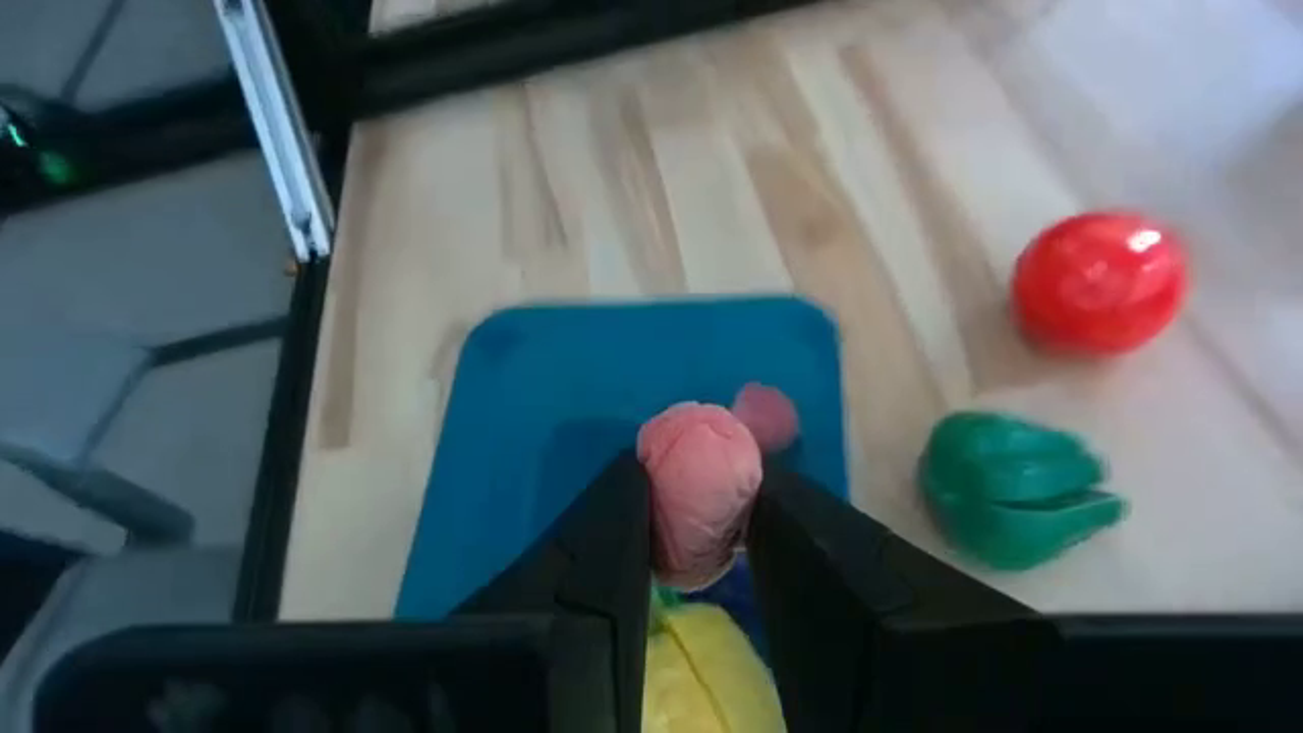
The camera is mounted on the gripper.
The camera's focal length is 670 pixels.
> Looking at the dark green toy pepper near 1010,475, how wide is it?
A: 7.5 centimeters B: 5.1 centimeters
B: 5.1 centimeters
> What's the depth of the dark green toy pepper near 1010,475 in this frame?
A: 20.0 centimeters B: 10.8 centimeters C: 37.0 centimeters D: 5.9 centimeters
A: 20.0 centimeters
